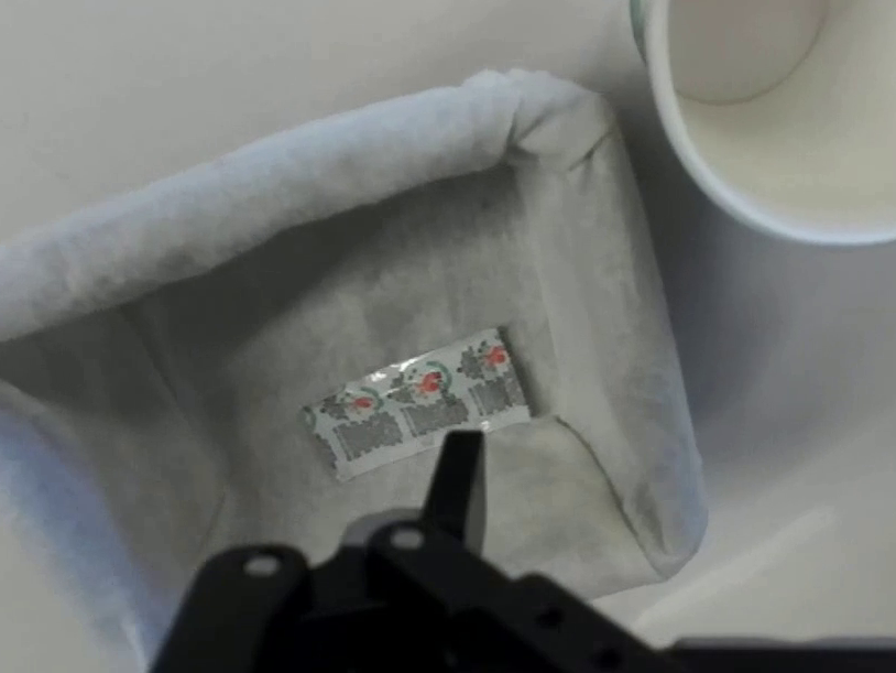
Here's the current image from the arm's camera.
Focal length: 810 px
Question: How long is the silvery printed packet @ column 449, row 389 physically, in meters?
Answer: 0.072 meters

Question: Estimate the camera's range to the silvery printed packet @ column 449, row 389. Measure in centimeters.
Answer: 27.7 centimeters

